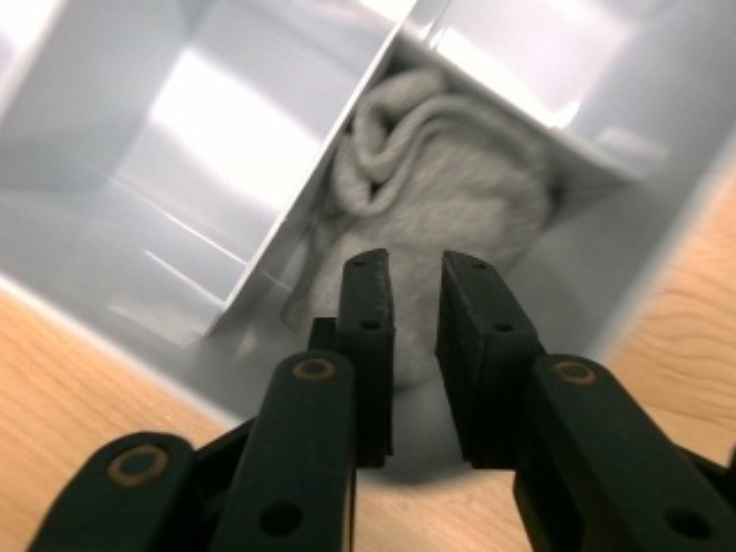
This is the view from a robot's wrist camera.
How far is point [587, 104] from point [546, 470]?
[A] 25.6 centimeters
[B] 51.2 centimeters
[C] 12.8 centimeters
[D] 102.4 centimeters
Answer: C
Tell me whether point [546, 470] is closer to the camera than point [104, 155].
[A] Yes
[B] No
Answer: A
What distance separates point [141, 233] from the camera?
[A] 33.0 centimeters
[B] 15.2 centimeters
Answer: B
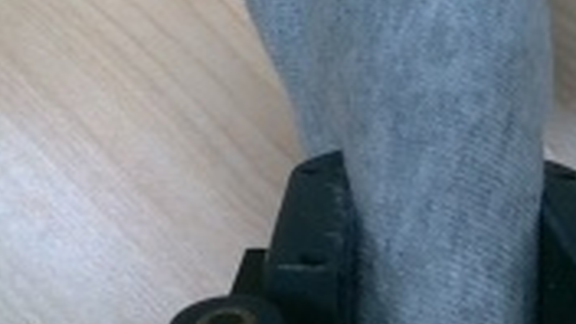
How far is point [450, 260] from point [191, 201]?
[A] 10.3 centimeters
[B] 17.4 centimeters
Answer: A
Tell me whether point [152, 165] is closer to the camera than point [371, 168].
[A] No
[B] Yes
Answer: A
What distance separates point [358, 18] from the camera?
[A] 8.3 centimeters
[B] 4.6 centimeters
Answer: A
